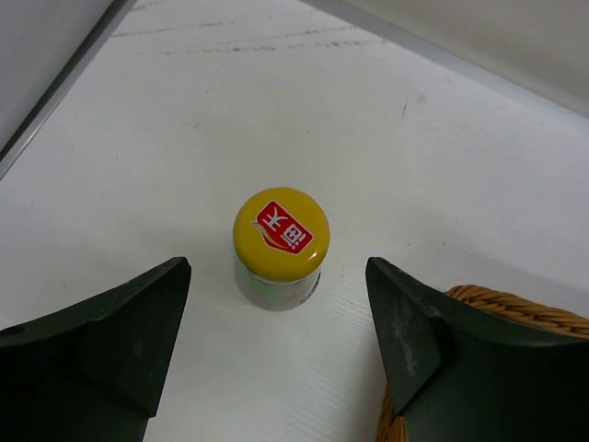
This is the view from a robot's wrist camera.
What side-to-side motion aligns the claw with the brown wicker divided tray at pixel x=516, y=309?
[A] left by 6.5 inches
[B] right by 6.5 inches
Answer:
B
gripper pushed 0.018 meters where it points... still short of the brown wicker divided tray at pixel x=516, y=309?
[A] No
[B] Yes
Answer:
B
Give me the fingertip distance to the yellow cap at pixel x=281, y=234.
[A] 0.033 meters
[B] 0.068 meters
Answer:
A
